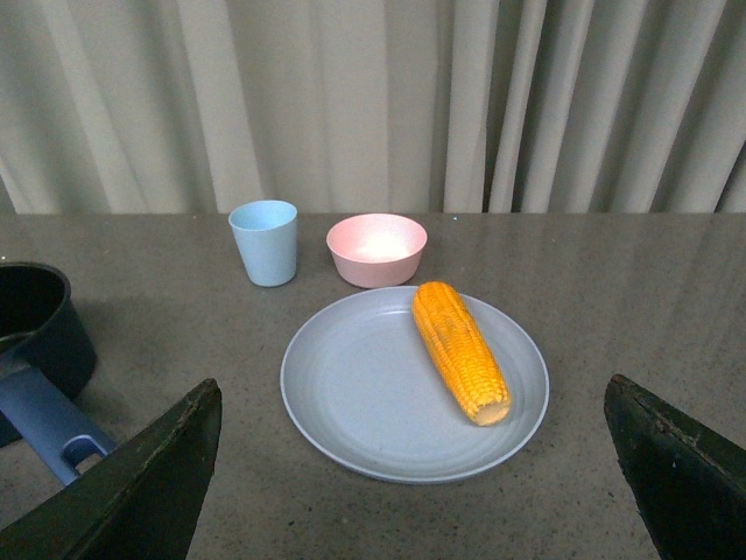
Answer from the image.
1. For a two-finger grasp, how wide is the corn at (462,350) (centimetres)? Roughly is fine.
5 cm
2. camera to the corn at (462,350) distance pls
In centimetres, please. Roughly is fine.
38 cm
